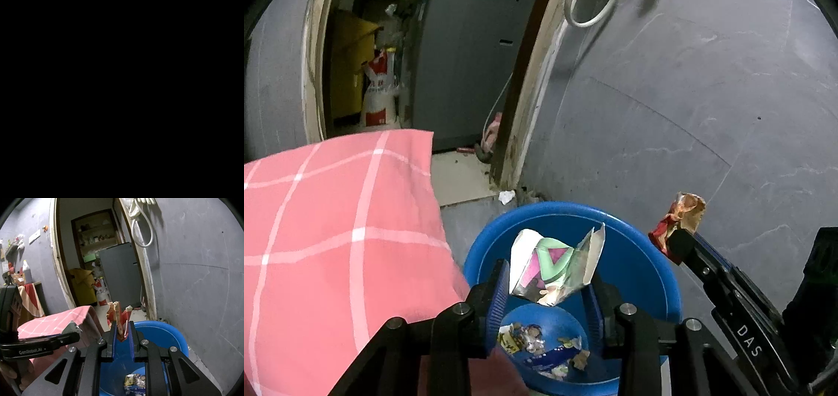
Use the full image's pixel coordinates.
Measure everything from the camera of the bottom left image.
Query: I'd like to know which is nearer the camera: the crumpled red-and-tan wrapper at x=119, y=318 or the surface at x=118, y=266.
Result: crumpled red-and-tan wrapper at x=119, y=318
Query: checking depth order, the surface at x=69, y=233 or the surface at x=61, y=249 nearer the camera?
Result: surface at x=61, y=249
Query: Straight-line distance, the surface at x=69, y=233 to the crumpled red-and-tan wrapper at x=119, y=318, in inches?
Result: 89.3
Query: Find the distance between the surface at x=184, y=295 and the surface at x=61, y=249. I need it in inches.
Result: 42.0
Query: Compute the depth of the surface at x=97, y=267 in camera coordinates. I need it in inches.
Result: 62.4
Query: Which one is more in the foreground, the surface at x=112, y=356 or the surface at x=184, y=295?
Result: surface at x=112, y=356
